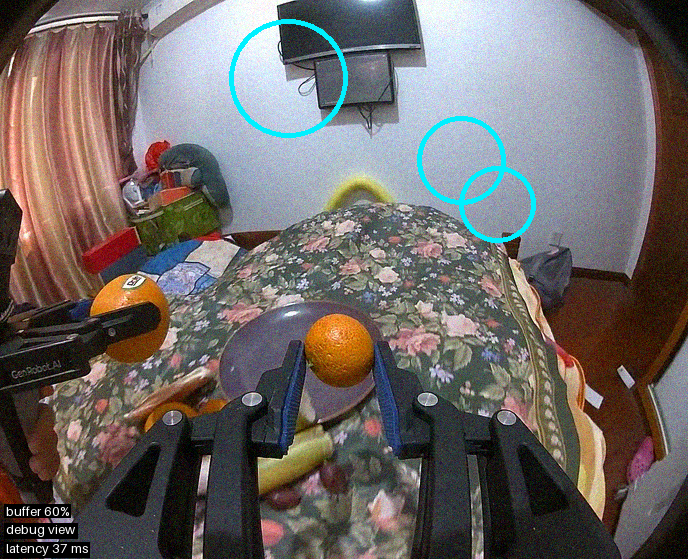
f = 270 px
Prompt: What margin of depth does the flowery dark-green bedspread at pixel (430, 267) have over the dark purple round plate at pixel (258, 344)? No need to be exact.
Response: 0.15 m.

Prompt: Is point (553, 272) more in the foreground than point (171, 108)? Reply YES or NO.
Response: YES

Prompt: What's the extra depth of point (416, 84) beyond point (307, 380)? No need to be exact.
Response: I'd say 0.75 m.

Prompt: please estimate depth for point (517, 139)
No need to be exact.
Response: Roughly 1.02 m.

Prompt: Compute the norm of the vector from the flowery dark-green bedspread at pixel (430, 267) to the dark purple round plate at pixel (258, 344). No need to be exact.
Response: Roughly 0.33 m in a straight line.

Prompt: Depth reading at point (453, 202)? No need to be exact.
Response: Looks like 1.33 m.

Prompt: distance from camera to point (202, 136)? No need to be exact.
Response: Approximately 1.44 m.

